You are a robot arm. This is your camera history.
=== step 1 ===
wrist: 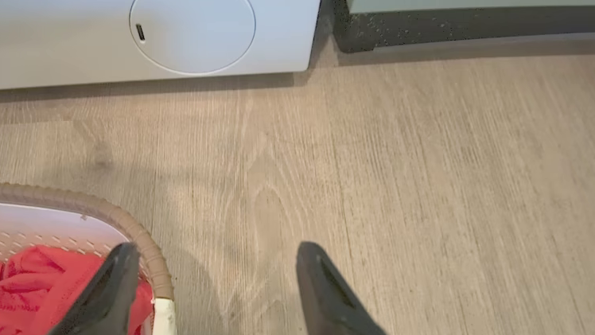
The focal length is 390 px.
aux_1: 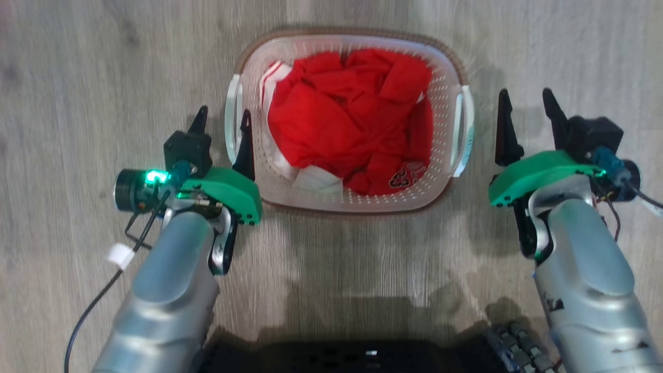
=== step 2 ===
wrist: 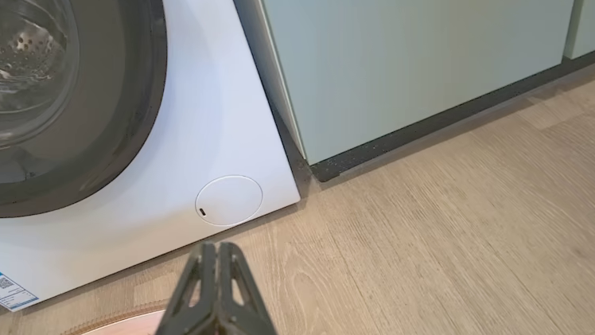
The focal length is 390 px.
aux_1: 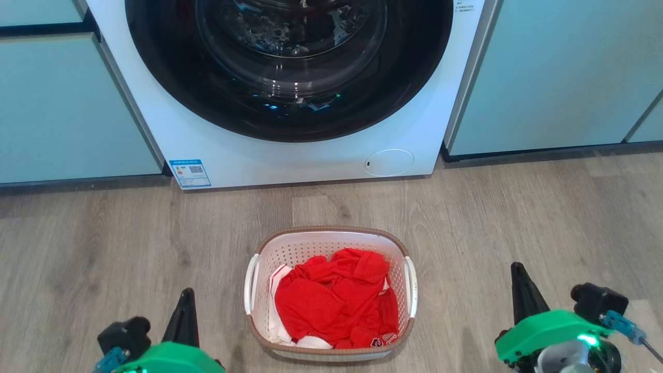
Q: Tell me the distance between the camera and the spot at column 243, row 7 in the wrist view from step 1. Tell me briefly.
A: Roughly 33.0 centimeters.
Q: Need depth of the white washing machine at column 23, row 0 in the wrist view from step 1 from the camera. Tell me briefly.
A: It's about 28.1 centimeters away.
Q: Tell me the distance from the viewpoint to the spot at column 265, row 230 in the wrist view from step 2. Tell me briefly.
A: 69.1 centimeters from the camera.
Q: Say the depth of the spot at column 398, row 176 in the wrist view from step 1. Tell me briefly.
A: I'd say 40.7 centimeters.
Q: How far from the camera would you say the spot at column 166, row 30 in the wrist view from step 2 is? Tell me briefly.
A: 40.9 centimeters from the camera.
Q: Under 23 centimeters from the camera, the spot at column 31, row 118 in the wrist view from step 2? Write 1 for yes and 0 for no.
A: 0
